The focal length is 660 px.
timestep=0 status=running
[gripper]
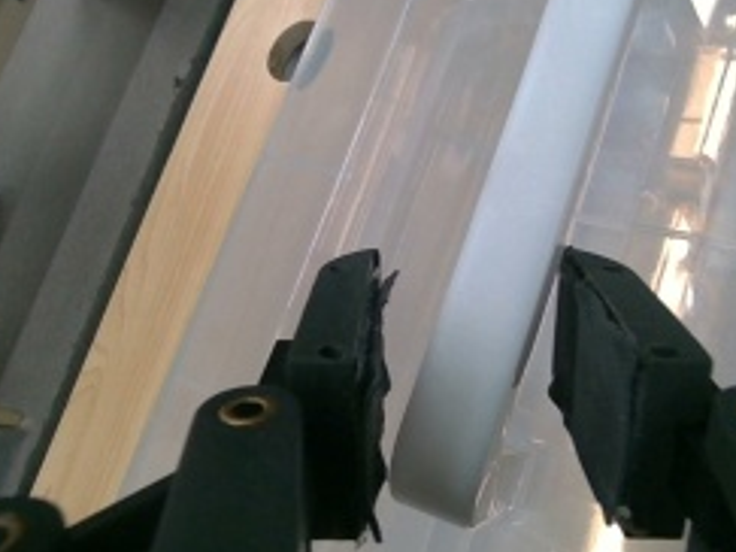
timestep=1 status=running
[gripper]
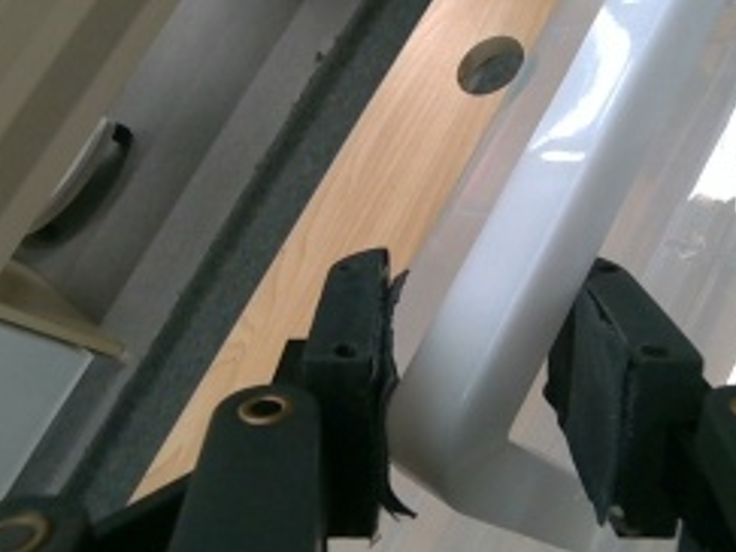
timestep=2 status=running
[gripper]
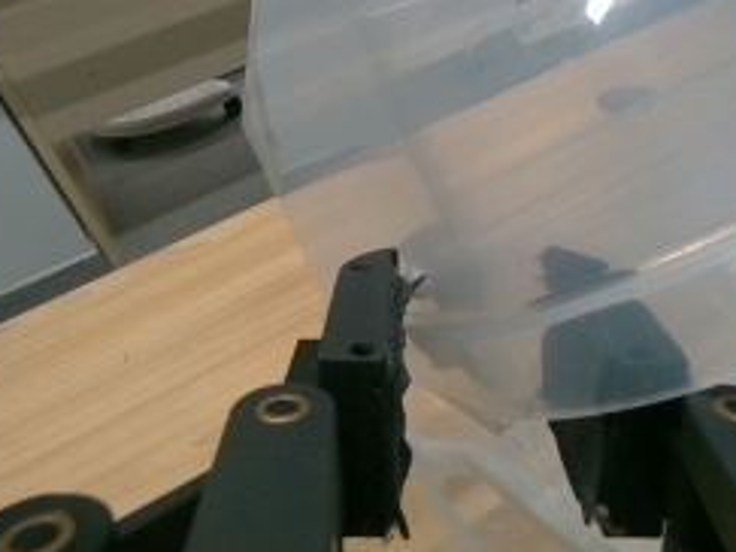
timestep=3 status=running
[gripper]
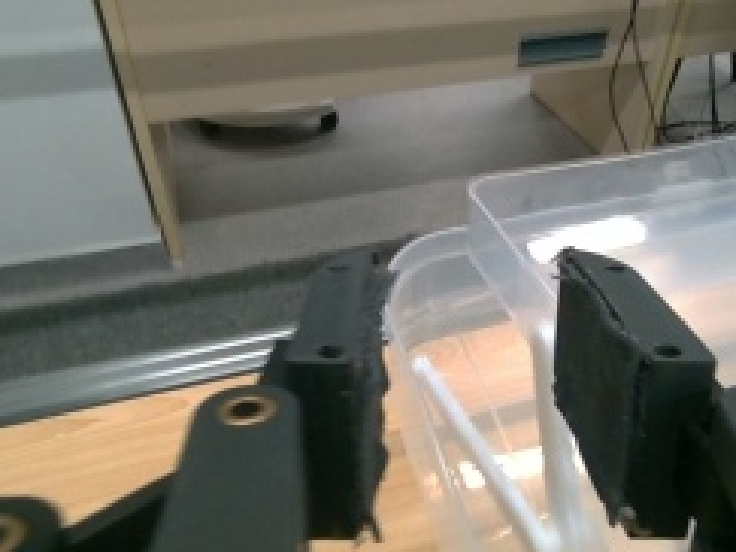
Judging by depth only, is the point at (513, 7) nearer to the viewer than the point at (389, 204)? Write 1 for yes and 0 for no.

1

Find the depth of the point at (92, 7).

around 1096 millimetres

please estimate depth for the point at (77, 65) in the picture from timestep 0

around 1789 millimetres

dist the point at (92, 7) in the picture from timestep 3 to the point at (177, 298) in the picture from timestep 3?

around 567 millimetres

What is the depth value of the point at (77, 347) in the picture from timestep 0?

around 1432 millimetres

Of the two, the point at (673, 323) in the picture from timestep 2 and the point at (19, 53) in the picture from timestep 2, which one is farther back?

the point at (19, 53) in the picture from timestep 2

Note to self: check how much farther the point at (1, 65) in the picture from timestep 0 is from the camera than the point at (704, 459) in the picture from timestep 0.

around 1232 millimetres

